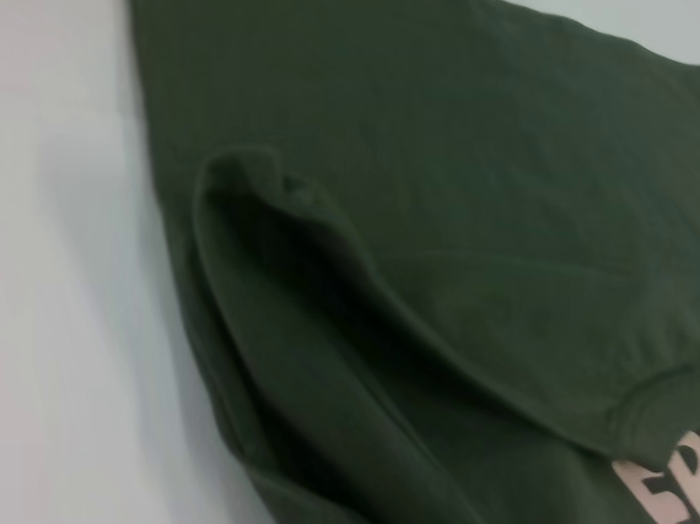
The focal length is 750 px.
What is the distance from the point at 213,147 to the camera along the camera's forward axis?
0.997 feet

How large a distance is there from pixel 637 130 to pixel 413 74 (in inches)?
6.61

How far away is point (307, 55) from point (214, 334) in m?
0.181

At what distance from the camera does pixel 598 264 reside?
0.369 meters

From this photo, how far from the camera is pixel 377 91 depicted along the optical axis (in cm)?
38.0

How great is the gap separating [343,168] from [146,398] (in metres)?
0.151

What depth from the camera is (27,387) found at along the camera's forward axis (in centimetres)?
20.7

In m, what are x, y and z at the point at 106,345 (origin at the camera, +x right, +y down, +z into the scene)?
(-0.074, 0.025, 0.226)

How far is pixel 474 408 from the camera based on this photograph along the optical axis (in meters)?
0.277

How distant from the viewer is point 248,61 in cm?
35.0

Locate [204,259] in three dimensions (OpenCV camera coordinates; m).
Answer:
(-0.050, -0.001, 0.258)

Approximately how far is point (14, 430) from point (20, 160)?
0.099 metres

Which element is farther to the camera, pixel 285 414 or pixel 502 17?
pixel 502 17

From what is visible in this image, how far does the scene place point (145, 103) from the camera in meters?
0.300

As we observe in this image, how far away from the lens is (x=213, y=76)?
1.094 feet

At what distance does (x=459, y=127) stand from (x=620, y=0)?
350 mm

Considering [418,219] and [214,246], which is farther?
[418,219]

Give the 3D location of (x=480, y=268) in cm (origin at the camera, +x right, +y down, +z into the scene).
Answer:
(5.7, 0.3, 32.9)

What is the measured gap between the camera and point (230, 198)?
27.8 cm

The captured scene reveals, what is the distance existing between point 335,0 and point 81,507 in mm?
305

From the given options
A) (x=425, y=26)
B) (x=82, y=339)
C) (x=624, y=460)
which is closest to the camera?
(x=82, y=339)

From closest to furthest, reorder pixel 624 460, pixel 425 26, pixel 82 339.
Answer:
pixel 82 339, pixel 624 460, pixel 425 26

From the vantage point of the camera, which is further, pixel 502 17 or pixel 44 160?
pixel 502 17
